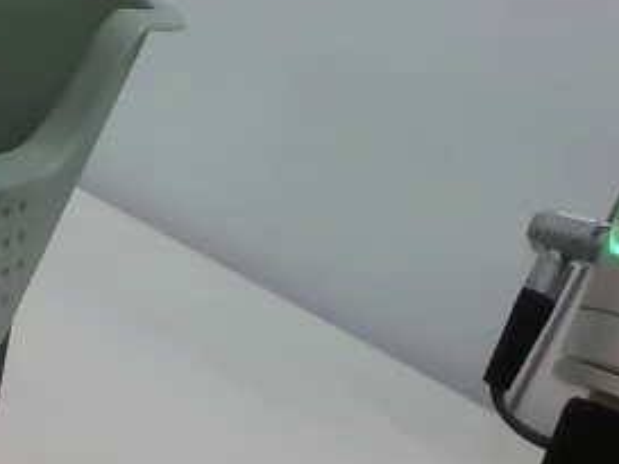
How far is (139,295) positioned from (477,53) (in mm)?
274

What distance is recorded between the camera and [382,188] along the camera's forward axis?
2.955 ft

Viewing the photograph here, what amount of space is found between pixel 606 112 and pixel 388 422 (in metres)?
0.248

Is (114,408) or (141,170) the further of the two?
(141,170)

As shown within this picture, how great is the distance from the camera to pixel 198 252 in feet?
3.055

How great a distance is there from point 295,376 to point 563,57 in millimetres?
272

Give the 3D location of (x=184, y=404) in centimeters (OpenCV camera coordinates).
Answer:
(-5.8, 8.0, 64.7)

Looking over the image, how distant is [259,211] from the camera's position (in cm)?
91.9

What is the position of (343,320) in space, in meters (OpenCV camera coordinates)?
(0.022, 0.058, 0.917)

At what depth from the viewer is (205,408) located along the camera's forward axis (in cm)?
65.3

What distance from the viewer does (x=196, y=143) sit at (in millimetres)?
922

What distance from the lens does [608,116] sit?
34.11 inches

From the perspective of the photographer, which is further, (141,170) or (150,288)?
(141,170)

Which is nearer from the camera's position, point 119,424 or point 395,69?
point 119,424

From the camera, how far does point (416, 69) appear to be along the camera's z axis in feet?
2.909

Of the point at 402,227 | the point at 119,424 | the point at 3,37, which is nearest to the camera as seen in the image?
the point at 3,37

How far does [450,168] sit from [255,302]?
152 mm

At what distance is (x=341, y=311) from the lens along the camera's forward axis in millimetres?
916

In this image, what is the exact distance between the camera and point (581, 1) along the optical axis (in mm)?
861

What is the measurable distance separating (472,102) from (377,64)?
65 mm

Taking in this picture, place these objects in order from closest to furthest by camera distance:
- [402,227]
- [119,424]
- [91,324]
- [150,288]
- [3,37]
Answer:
[3,37]
[119,424]
[91,324]
[150,288]
[402,227]

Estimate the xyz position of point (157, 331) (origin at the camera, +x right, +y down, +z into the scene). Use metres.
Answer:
(-0.079, 0.052, 0.719)

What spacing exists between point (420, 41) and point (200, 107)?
152 millimetres
